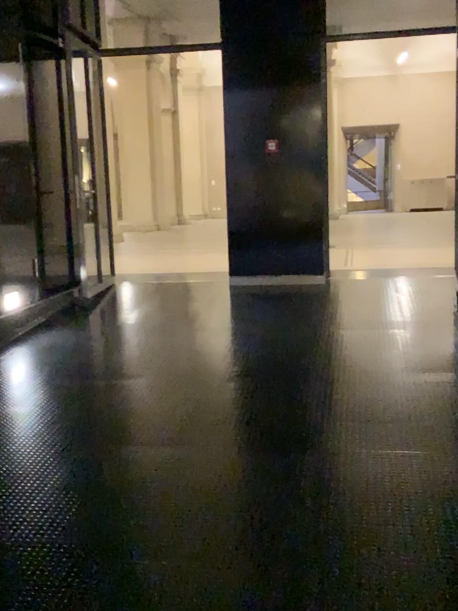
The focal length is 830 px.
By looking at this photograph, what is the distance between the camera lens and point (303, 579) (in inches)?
117

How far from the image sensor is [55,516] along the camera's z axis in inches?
139

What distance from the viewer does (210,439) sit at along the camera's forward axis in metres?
4.25

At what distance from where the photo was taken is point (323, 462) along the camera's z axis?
12.9 feet

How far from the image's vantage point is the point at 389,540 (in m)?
3.19

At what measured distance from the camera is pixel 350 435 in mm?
4166

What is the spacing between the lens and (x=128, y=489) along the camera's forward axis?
375cm

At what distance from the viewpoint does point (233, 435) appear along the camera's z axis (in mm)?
4284
